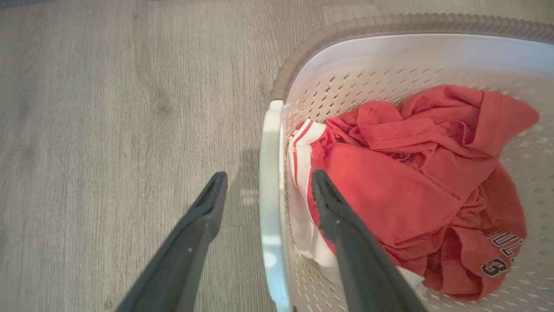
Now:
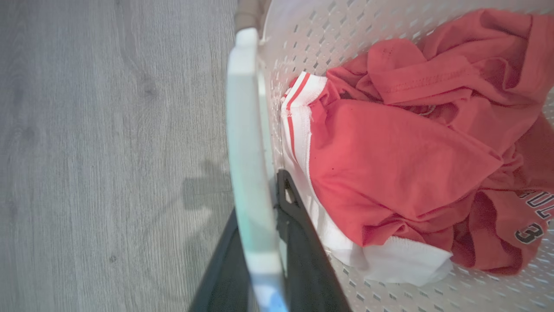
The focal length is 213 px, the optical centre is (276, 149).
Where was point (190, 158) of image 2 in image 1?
[205, 184]
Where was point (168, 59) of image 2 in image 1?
[185, 74]
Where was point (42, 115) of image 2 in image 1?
[45, 133]
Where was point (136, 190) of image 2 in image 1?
[141, 221]
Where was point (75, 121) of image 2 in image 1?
[80, 141]
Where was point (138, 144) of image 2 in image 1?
[147, 167]
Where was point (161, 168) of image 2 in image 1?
[171, 196]
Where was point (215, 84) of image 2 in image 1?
[236, 101]
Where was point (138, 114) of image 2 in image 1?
[149, 133]
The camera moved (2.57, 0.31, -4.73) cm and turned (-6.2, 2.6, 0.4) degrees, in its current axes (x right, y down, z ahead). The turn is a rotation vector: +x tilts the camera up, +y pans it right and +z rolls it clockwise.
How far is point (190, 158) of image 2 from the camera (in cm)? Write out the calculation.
Same point in image 1: (205, 184)
Lens distortion: small
With the camera's turn undone = (205, 184) rotated by (6.2, -2.6, -0.4) degrees = (195, 162)
Disparity in x = 195 − 190 = 5 px, too small to triangulate
Depth ≈ 32.0 cm
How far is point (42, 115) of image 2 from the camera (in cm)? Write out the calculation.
Same point in image 1: (45, 133)
Lens distortion: too large to triangulate
Depth ≈ 31.6 cm
